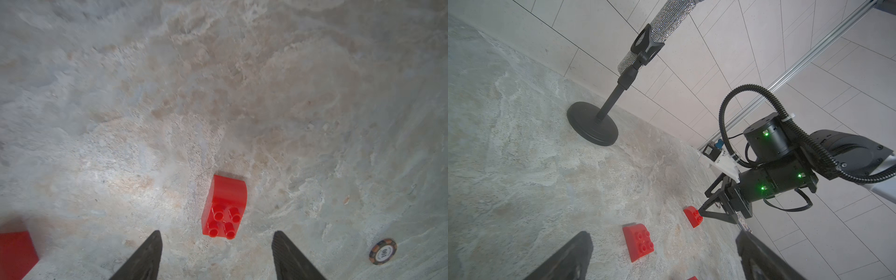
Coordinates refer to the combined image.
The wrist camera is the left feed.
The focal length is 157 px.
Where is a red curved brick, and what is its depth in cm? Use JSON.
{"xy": [224, 206], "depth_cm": 13.8}
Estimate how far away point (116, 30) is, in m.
0.110
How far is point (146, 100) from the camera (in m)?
0.125
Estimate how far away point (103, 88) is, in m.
0.118
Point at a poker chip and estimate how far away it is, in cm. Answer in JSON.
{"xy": [383, 251], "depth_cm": 22.2}
